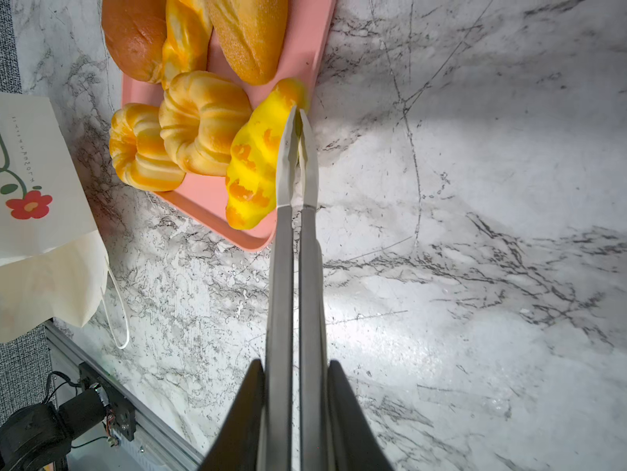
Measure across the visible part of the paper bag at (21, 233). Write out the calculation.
Actual size ≈ 30.2 cm
Edges: (21, 95), (21, 334)
Apparent size = 334 - 95 = 239 px
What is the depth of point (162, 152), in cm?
27.5
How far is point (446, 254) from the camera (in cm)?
18.4
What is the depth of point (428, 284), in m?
0.193
